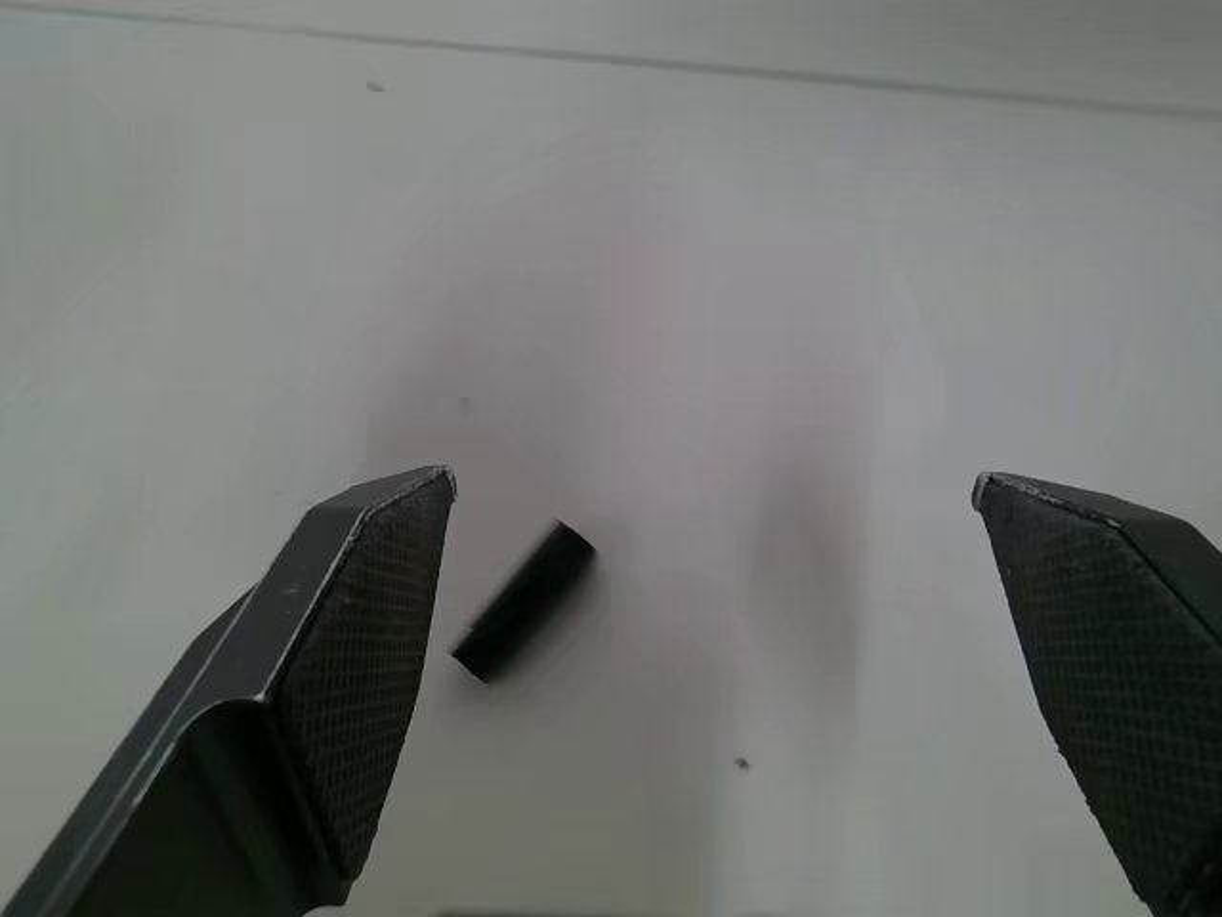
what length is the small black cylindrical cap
1.3 in
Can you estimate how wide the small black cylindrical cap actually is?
0.4 in
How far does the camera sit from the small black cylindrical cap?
5.6 in
